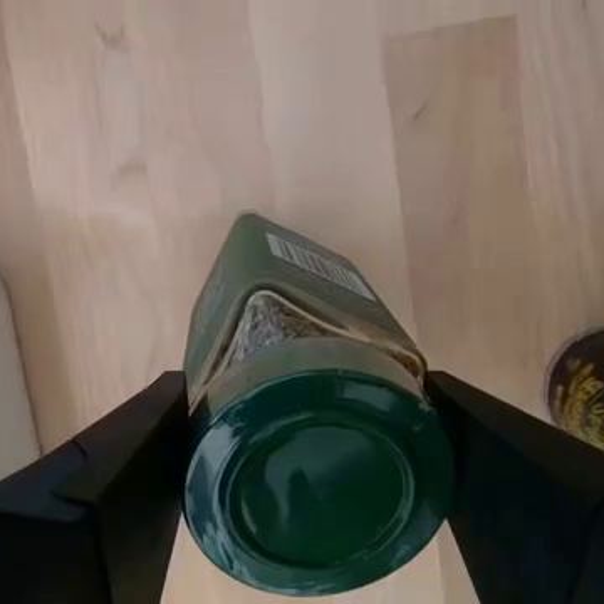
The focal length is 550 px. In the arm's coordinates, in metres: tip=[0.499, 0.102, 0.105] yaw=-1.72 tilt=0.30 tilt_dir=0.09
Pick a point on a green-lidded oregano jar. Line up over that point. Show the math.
Green-lidded oregano jar: pixel (314, 426)
Spot straight below the gripper: (309, 402)
Offset right in the image ~ 0.001 m
Offset up in the image ~ 0.003 m
Image right, in the arm's axes = (cos(yaw), sin(yaw)) = (cos(-1.72), sin(-1.72)) = (-0.149, -0.989)
Image up, in the arm's axes = (-sin(yaw), cos(yaw)) = (0.989, -0.149)
Move = offset right * image right + offset up * image up = 0.001 * (-0.149, -0.989) + 0.003 * (0.989, -0.149) = (0.003, -0.001) m
Goal = tip + move = (0.499, 0.102) + (0.003, -0.001) = (0.502, 0.101) m
Distance to move = sqrt(0.003**2 + (-0.001)**2) = 0.003 m
Lined up before the move (within 0.02 m)? 0.003 < 0.02, so yes
